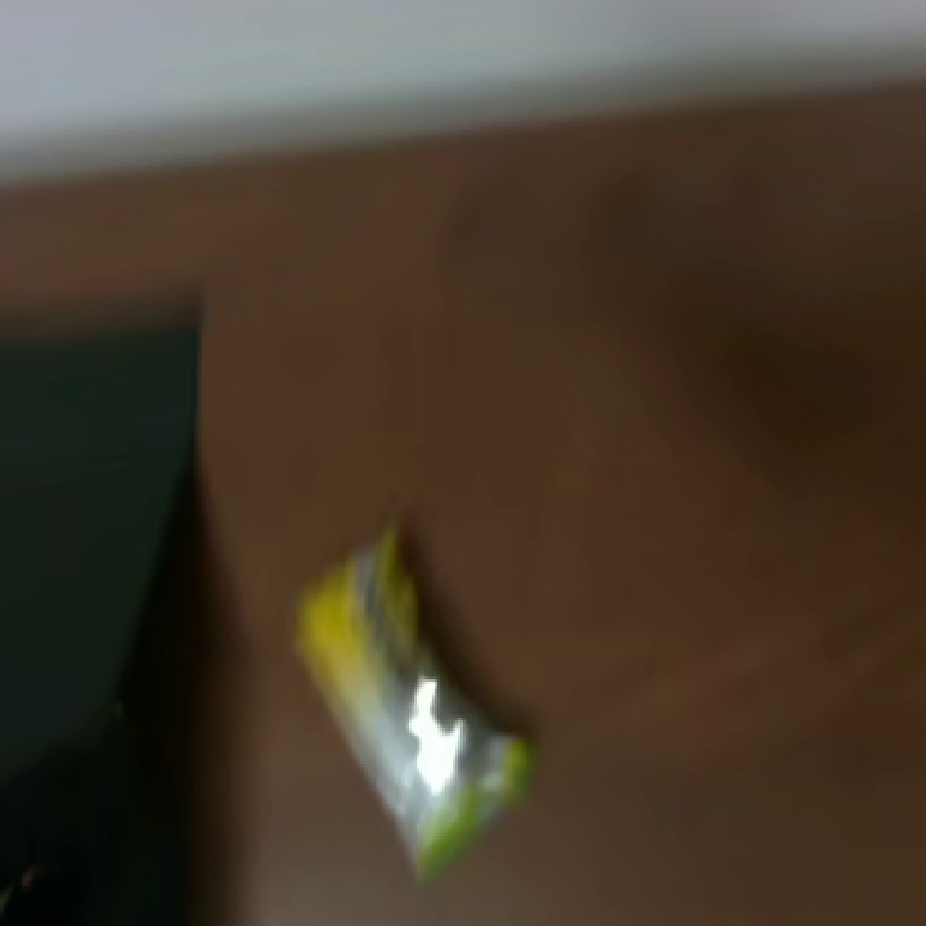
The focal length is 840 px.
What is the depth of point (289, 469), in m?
0.391
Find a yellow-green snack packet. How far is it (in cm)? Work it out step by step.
Pixel: (446, 767)
Opposite edges: (329, 574), (483, 827)
Size in pixels = sqrt((483 - 329)^2 + (827 - 574)^2) = 296 px
Real size: about 12.6 cm
Depth = focal length * real size / size in pixels = 840 * 12.6 / 296 = 35.8 cm
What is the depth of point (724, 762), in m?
0.347
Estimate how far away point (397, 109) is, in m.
0.450
